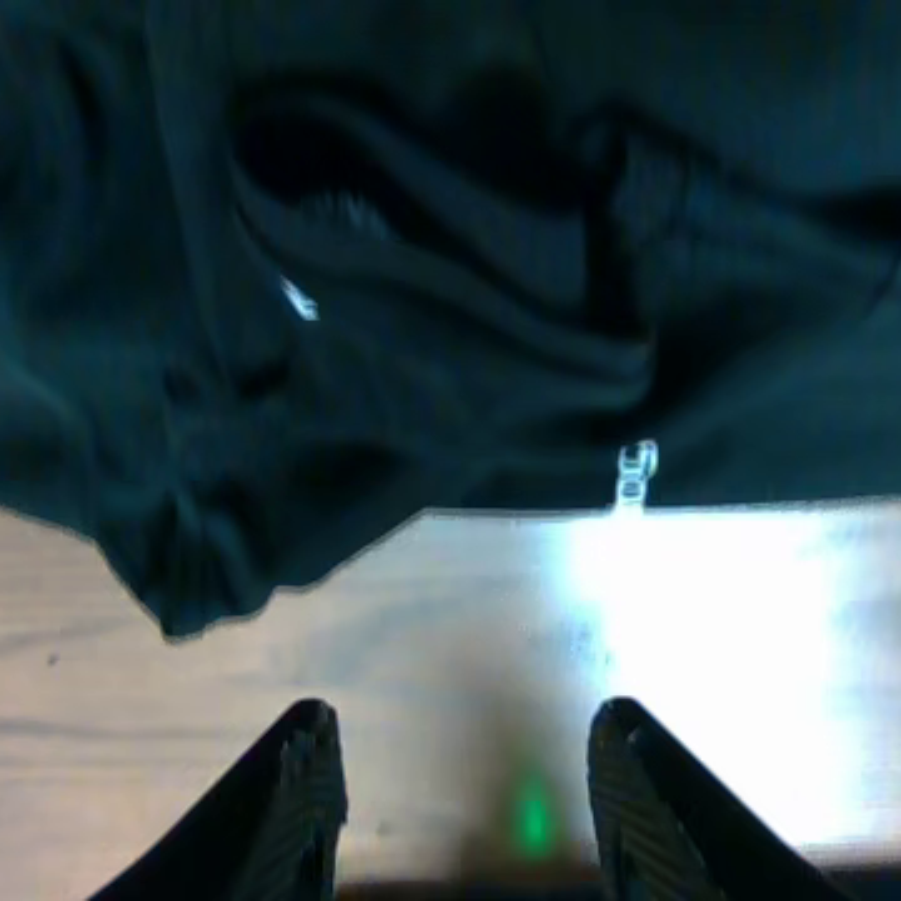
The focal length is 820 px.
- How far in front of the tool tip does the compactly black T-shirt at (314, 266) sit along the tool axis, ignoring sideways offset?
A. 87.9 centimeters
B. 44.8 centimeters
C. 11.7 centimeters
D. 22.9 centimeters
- C
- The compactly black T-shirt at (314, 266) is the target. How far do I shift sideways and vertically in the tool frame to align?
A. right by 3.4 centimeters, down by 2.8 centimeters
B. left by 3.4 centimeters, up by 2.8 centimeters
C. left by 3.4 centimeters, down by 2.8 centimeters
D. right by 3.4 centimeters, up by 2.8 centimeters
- B
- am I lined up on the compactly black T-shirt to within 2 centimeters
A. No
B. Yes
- A
